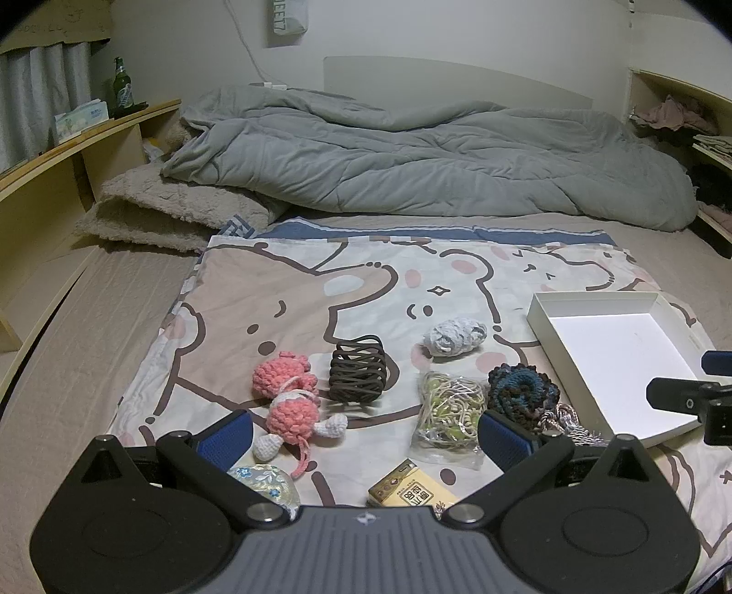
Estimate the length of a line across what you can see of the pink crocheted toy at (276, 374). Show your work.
Actual size ≈ 6.3 cm
Edges: (252, 376), (307, 372)
Size in the image = √((307 − 252)² + (376 − 372)²) = 55 px
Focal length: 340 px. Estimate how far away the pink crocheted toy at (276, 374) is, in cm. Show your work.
Distance from the camera = focal length × actual size / size in the image = 340 × 6.3 / 55 = 38.9 cm
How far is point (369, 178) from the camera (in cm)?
74.8
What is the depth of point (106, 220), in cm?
60.4
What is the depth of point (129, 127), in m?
0.70
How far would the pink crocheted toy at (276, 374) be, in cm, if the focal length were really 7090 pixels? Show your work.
Distance from the camera = focal length × actual size / size in the image = 7090 × 6.3 / 55 = 812.1 cm
